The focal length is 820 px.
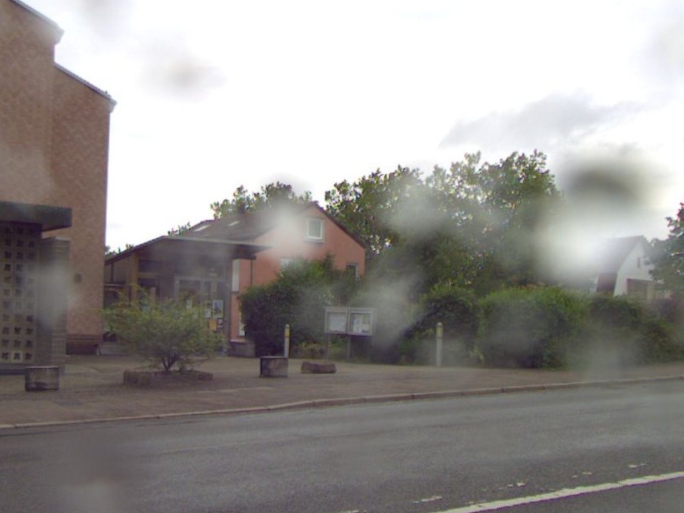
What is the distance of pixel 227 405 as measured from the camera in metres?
12.8

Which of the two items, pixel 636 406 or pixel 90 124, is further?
pixel 90 124

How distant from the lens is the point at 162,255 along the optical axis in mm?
29349

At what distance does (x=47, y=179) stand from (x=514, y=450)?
862 inches

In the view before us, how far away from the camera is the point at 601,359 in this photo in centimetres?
2358

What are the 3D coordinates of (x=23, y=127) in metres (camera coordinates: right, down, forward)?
(-9.50, -3.75, 23.64)

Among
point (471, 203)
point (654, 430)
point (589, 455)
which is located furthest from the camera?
point (471, 203)

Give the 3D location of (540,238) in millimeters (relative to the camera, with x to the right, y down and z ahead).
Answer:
(10884, -919, 48085)

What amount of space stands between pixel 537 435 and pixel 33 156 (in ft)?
62.2

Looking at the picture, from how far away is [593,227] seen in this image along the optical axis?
5012cm

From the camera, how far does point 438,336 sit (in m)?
24.5

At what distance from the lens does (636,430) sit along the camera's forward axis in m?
10.1

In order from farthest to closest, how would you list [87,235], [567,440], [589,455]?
[87,235] > [567,440] > [589,455]

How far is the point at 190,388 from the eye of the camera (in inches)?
561

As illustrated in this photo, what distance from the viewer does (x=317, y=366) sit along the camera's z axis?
1927 centimetres

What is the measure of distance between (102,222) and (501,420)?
66.8 ft

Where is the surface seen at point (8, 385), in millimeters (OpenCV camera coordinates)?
(-5763, 2151, 13500)

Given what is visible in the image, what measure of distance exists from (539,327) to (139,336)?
37.5ft

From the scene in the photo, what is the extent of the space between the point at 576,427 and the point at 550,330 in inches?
499

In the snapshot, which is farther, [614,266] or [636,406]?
[614,266]

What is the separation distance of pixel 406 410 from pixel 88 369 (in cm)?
932

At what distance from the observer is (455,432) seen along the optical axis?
9655 millimetres

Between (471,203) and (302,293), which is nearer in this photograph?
(302,293)
